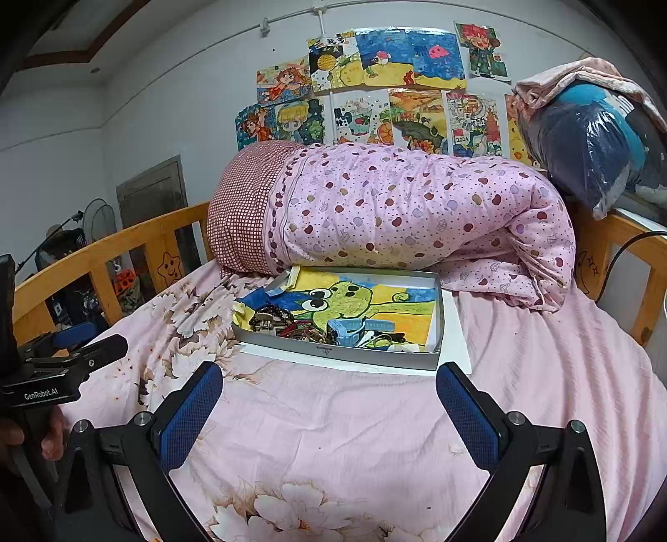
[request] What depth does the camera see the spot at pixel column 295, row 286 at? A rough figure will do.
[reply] about 59 centimetres
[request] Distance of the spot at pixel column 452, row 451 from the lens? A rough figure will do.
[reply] about 20 centimetres
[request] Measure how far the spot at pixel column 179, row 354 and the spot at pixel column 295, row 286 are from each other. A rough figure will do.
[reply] about 30 centimetres
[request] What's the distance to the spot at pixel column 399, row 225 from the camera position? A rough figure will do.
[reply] about 45 centimetres
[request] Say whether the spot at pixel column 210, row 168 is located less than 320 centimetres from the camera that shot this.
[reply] yes
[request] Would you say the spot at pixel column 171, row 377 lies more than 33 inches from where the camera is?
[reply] no
